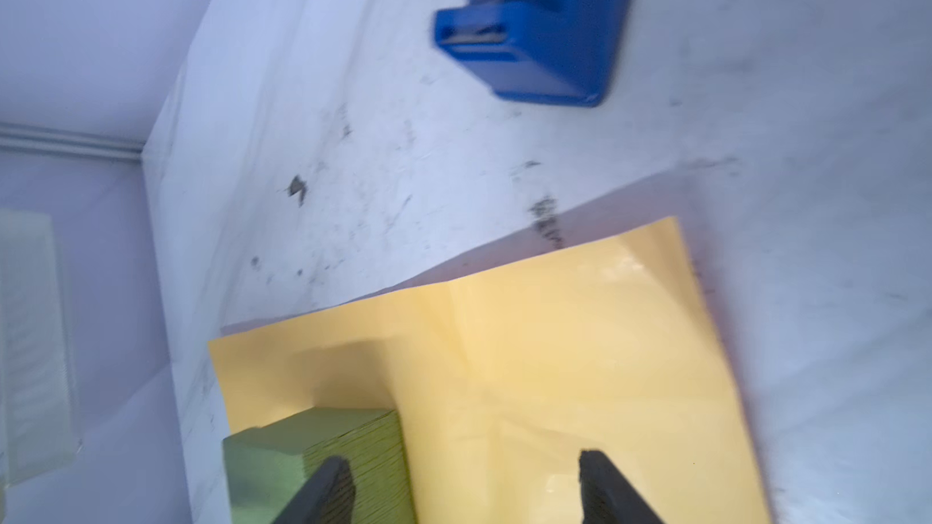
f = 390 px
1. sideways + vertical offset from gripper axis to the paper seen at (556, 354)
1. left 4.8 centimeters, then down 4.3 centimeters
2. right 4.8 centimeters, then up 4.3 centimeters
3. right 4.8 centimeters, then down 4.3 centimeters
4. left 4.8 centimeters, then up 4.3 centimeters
3
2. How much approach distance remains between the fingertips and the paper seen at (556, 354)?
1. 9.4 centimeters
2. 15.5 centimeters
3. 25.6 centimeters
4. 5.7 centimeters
1
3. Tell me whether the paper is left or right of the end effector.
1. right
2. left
1
